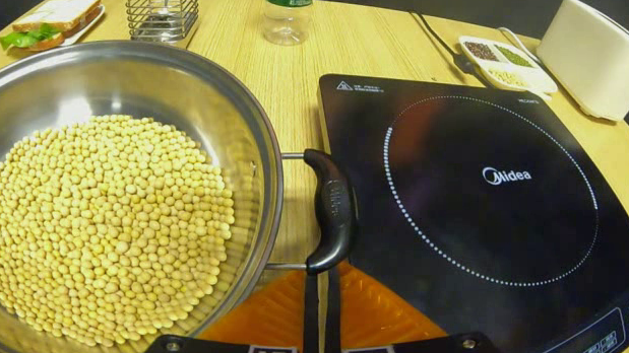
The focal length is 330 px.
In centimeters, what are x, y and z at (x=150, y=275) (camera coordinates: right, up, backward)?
(-9.9, -7.5, -17.7)

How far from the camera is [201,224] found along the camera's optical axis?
20.5 cm

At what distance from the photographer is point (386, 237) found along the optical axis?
16.8 centimetres

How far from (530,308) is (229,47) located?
437mm

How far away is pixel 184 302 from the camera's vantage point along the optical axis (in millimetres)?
168

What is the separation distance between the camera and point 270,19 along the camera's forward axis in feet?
1.197

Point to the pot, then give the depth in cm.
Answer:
(93, 205), 19.5 cm

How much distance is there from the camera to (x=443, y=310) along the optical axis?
14.2cm

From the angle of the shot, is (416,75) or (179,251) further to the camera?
(416,75)

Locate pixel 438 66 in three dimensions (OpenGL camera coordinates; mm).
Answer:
(178, 170, -411)

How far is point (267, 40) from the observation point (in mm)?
395

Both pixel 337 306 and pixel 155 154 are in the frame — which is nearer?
pixel 337 306

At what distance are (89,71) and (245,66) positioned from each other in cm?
18.8

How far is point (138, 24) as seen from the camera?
12.57 inches

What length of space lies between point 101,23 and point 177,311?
49.4 cm

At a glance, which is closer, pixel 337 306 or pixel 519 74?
pixel 337 306

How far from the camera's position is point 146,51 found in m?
0.211

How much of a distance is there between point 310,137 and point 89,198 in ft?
0.647
